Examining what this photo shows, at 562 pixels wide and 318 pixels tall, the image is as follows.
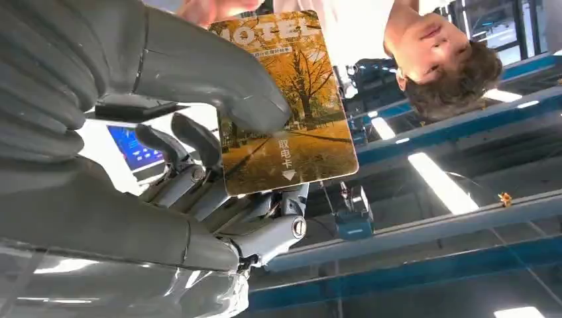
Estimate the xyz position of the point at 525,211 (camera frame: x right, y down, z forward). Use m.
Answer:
(1.786, 0.369, 2.073)

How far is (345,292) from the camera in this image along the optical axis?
7.086 feet

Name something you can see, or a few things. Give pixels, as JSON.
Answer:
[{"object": "hotel card", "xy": [307, 136]}]

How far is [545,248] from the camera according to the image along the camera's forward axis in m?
1.779

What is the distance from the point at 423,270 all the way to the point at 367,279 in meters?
0.384

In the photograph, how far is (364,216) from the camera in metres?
2.199

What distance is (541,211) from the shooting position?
205.0 cm

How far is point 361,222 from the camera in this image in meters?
2.195

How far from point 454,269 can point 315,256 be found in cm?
107.3

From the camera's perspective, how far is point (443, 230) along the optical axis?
224.2 centimetres

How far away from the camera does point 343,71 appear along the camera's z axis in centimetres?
208.0

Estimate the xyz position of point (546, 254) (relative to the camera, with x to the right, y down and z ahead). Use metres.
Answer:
(1.670, 0.590, 1.792)

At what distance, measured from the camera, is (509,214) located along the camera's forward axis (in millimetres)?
2105
